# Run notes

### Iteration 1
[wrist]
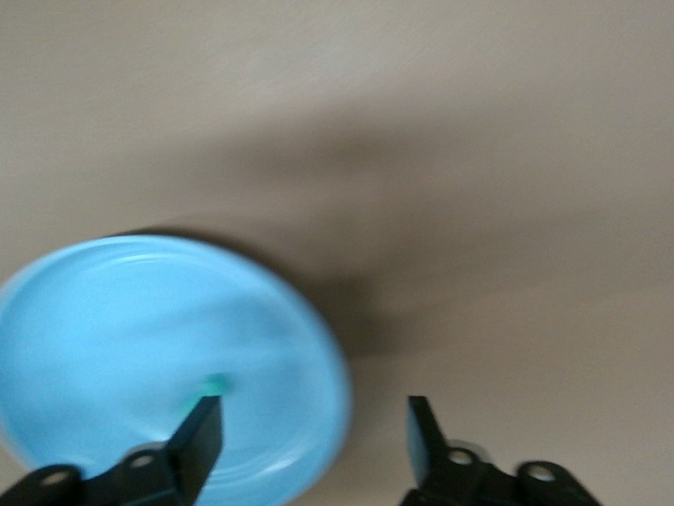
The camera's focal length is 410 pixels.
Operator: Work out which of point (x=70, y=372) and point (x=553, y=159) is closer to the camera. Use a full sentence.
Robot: Looking at point (x=70, y=372) and point (x=553, y=159), what sits nearer the lens is point (x=553, y=159).
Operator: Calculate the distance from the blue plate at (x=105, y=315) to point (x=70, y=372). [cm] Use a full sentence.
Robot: Point (x=70, y=372) lies at a distance from the blue plate at (x=105, y=315) of about 4.7 centimetres.
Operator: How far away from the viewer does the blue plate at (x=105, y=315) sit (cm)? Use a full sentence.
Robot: The blue plate at (x=105, y=315) is at a depth of 22.9 centimetres.
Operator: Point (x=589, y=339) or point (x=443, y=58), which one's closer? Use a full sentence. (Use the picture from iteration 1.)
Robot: Weighing point (x=443, y=58) against point (x=589, y=339) for camera distance, the nearer is point (x=443, y=58).

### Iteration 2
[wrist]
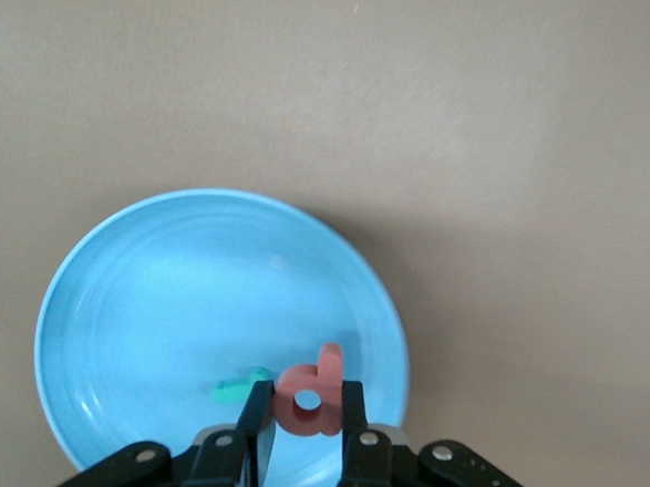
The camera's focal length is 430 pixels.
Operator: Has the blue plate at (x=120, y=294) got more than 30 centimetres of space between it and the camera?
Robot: no
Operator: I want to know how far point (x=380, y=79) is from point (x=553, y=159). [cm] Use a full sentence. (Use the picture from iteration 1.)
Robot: Taking depth into account, point (x=380, y=79) and point (x=553, y=159) are 9.6 centimetres apart.

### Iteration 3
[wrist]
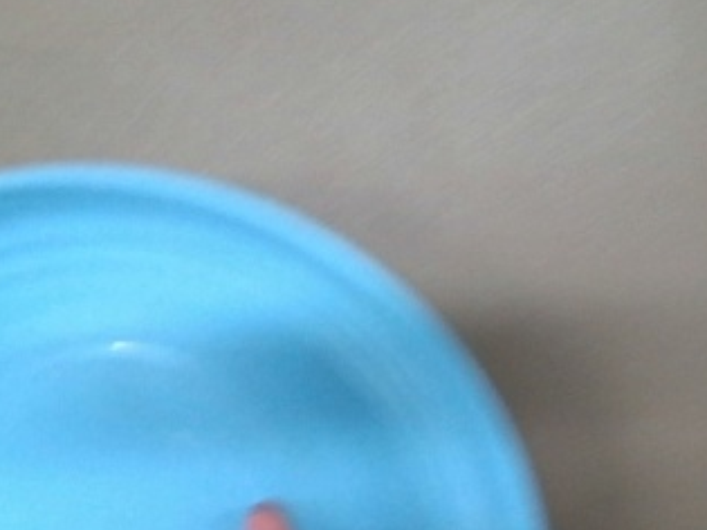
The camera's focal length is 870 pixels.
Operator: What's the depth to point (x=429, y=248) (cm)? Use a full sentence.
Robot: Point (x=429, y=248) appears at a camera distance of 20.8 centimetres.

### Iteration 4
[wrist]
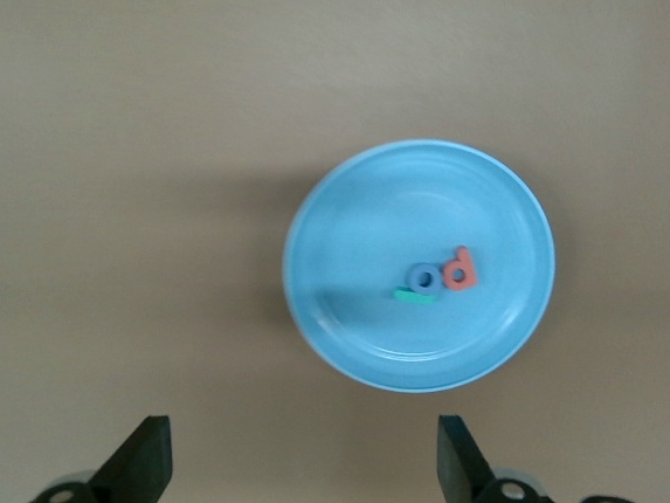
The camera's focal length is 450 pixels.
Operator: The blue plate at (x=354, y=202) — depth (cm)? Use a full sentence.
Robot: The blue plate at (x=354, y=202) appears at a camera distance of 34.3 centimetres.
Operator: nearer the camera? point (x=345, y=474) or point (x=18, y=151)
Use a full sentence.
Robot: Of point (x=345, y=474) and point (x=18, y=151), nearest the camera position is point (x=18, y=151).
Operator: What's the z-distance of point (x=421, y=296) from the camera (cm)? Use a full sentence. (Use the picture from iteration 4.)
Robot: The depth of point (x=421, y=296) is 35.5 centimetres.
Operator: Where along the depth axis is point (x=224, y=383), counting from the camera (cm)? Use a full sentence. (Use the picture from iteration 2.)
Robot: Point (x=224, y=383) appears at a camera distance of 24.8 centimetres.
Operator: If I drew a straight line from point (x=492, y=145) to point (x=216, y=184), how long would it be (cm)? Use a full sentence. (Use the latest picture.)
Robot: The real-world distance between point (x=492, y=145) and point (x=216, y=184) is approximately 21.1 centimetres.
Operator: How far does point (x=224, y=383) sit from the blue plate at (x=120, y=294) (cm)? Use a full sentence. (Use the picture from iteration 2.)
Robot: Taking depth into account, the blue plate at (x=120, y=294) and point (x=224, y=383) are 7.7 centimetres apart.
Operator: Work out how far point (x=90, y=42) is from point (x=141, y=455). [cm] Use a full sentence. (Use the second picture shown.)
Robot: The estimated distance from point (x=141, y=455) to point (x=90, y=42) is 21.6 centimetres.
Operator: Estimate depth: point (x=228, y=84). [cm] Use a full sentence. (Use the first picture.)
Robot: The distance from the camera to point (x=228, y=84) is 19.3 centimetres.
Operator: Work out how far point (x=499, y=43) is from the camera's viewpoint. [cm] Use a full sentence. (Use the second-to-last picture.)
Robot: The distance from the camera to point (x=499, y=43) is 20.7 centimetres.
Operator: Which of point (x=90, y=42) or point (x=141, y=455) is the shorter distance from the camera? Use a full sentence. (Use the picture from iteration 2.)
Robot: Between point (x=90, y=42) and point (x=141, y=455), the one more in the foreground is point (x=141, y=455).
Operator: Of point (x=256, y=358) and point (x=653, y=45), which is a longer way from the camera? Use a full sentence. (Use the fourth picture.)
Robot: Comparing how far point (x=256, y=358) and point (x=653, y=45) are from the camera, the farther is point (x=256, y=358).
